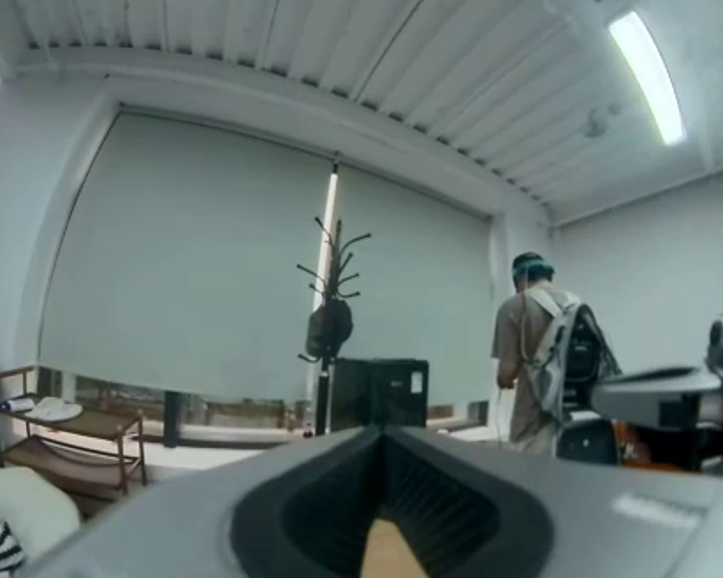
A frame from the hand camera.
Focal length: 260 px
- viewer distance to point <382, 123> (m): 1.8
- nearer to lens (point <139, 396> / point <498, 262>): point <139, 396>
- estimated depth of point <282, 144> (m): 1.7
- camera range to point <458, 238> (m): 2.3
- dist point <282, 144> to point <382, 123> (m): 0.7
